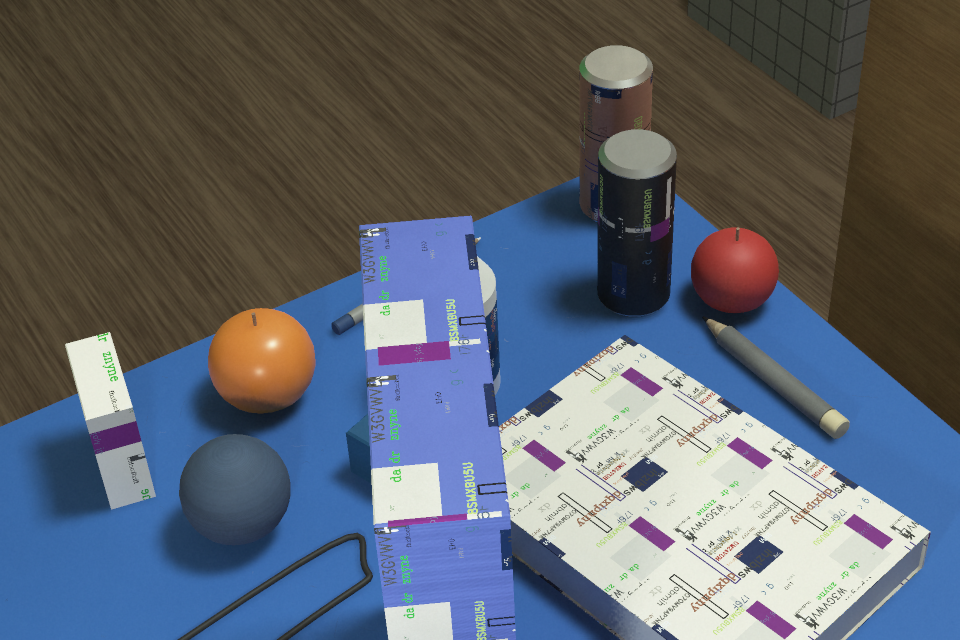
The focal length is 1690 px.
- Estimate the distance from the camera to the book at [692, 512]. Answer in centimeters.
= 103.8
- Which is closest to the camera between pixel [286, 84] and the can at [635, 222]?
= can at [635, 222]
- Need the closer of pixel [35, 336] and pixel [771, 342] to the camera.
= pixel [771, 342]
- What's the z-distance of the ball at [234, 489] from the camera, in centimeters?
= 103.2
